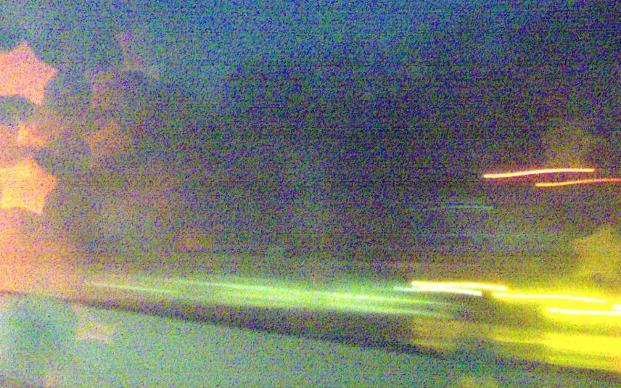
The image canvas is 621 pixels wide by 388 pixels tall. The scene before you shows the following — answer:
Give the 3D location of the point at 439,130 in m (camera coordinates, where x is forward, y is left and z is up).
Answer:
(45.95, -8.29, 3.90)

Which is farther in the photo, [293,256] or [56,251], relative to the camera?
[56,251]

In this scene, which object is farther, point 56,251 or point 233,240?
point 56,251

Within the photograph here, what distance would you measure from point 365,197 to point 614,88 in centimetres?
3638

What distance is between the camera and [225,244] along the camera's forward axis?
175ft

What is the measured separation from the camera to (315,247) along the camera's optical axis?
4661 cm

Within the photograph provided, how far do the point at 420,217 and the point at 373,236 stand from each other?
10.5ft

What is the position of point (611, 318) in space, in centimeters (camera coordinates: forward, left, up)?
(1444, -618, -248)

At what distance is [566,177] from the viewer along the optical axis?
15267 mm

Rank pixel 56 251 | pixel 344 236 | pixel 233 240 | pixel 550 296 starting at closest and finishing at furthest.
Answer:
pixel 550 296, pixel 344 236, pixel 233 240, pixel 56 251

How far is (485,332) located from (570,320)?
2031mm

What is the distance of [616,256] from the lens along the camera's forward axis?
47.2 ft

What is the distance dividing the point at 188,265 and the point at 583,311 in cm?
3924

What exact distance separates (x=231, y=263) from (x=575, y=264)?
35518 millimetres

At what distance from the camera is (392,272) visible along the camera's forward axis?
128 ft

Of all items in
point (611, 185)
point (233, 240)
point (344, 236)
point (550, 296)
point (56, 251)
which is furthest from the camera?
point (56, 251)

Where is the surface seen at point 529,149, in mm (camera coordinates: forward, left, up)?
(16016, -4920, 960)

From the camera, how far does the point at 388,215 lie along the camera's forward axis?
46485mm

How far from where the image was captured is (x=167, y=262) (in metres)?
53.5

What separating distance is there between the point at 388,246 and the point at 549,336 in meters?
26.9

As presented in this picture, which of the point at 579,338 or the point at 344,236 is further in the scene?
the point at 344,236

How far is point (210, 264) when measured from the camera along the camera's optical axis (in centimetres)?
5019

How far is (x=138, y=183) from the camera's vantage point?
73220 mm
